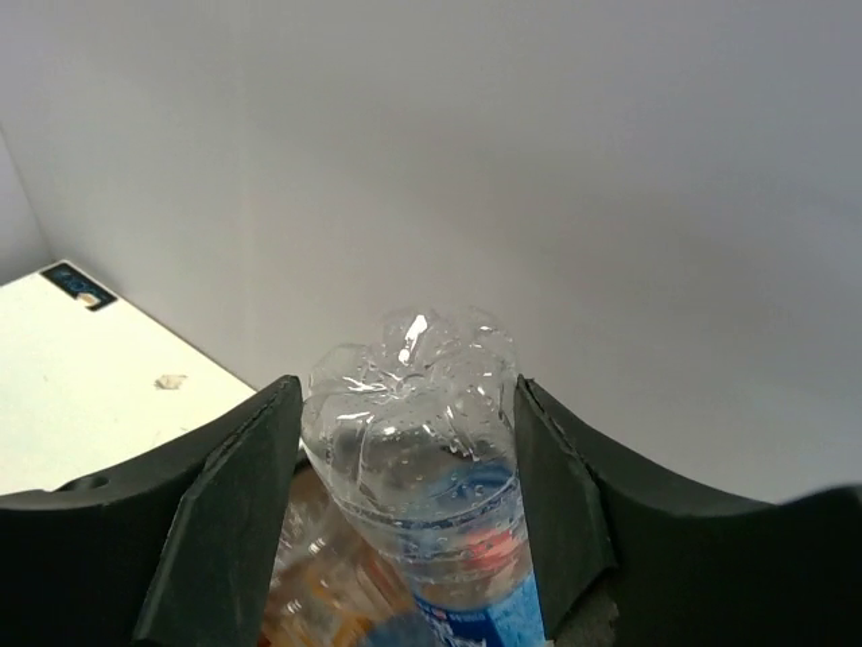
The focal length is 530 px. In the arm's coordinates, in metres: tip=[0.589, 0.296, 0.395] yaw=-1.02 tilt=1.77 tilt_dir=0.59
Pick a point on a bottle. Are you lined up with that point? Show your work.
Bottle: pixel (408, 434)
Going straight down, the gripper lands at: (403, 415)
Error right in the image: about 0.002 m
Error up in the image: about -0.004 m
Image right, in the arm's axes = (cos(yaw), sin(yaw)) = (cos(-1.02), sin(-1.02)) = (0.523, -0.852)
Image up, in the arm's axes = (-sin(yaw), cos(yaw)) = (0.852, 0.523)
Move = error right * image right + error up * image up = 0.002 * (0.523, -0.852) + (-0.004) * (0.852, 0.523) = (-0.002, -0.004) m
Target = tip + move = (0.589, 0.296) + (-0.002, -0.004) = (0.587, 0.292) m
Length of the move = sqrt((-0.002)^2 + (-0.004)^2) = 0.004 m
Lined up (within 0.02 m)? 0.004 < 0.02, so yes
